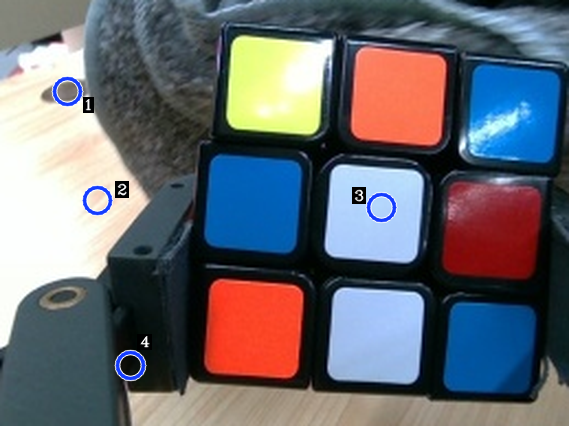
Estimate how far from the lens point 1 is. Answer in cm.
45 centimetres
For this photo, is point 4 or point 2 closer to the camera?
point 4
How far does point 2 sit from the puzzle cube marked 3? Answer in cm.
27 centimetres
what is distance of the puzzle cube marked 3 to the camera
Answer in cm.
8 centimetres
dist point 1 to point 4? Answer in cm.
44 centimetres
